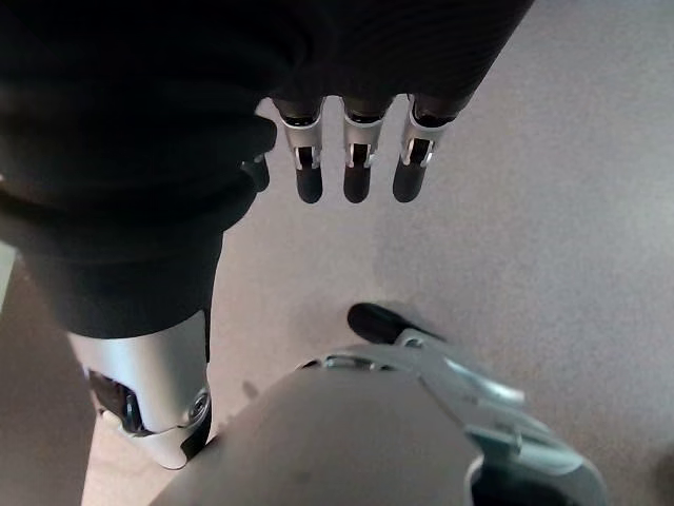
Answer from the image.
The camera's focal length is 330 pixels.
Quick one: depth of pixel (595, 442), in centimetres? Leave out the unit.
52.9
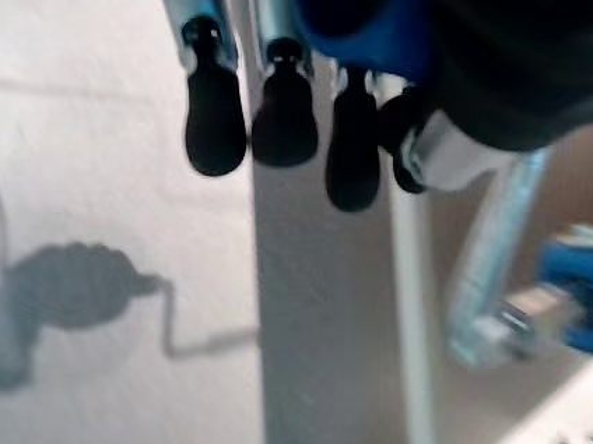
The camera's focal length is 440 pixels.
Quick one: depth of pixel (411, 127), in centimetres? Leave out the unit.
10.2
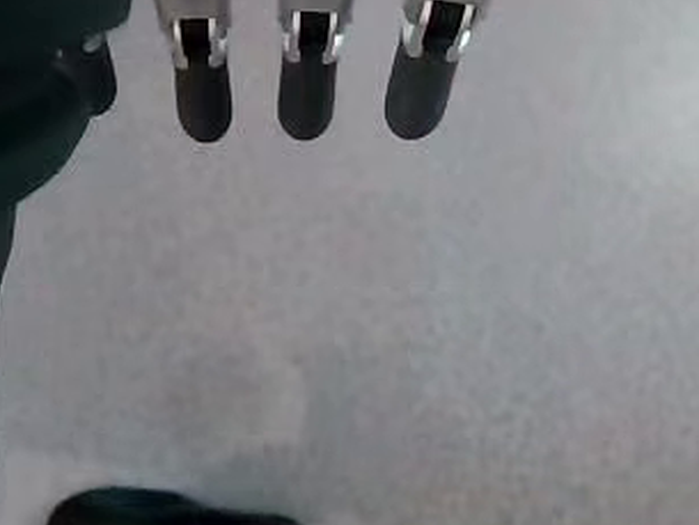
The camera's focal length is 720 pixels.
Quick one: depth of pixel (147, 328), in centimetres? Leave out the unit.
55.4
